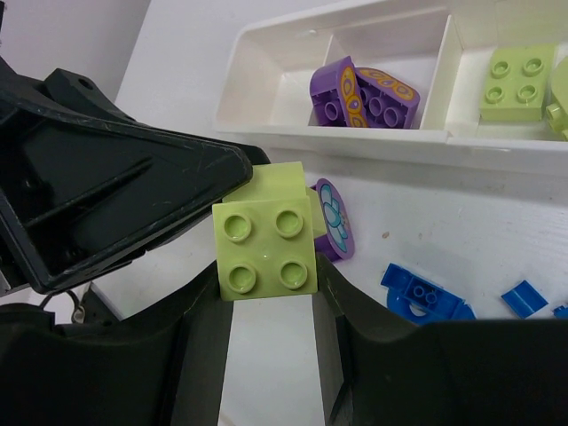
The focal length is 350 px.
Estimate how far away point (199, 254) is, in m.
0.38
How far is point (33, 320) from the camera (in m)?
0.35
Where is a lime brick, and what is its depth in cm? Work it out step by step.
Location: (513, 95)
Edge pixels: (508, 121), (524, 47)
Size in pixels = √((524 − 508)² + (121 − 47)²) = 76 px
Physical size ≈ 4.2 cm
Depth = focal length × physical size / size in pixels = 350 × 4.2 / 76 = 19.3 cm
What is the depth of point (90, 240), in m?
0.13
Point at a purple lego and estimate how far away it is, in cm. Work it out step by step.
Location: (334, 89)
Edge pixels: (312, 103), (359, 91)
Size in pixels = √((359 − 312)² + (103 − 91)²) = 49 px
Physical size ≈ 3.6 cm
Depth = focal length × physical size / size in pixels = 350 × 3.6 / 49 = 25.7 cm
